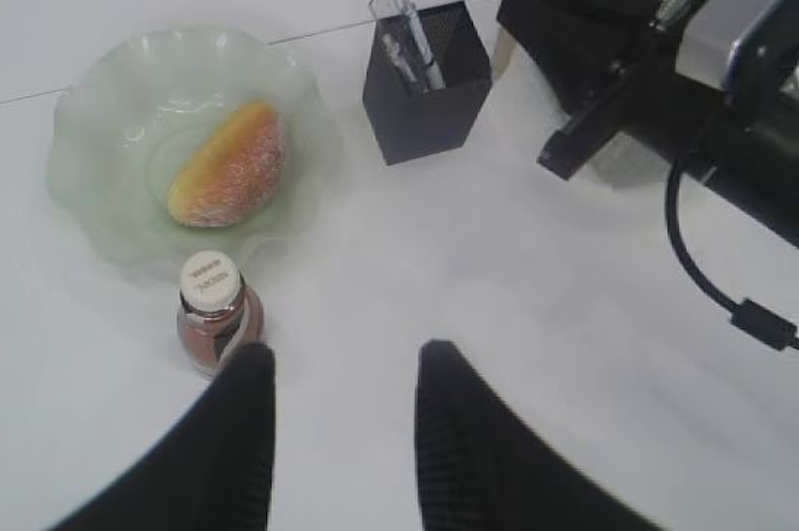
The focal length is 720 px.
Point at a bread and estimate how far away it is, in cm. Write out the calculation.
Location: (232, 174)
Endpoints: (182, 224), (281, 126)
Size in the image = √((281 - 182)² + (224 - 126)²) = 139 px
Physical size ≈ 10.7 cm
Distance = focal length · physical size / size in the image = 720 · 10.7 / 139 = 55.4 cm
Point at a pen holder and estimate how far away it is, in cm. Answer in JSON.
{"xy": [414, 126], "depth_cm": 55.6}
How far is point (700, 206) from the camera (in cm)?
61.3
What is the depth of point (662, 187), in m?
0.618
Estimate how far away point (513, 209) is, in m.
0.600
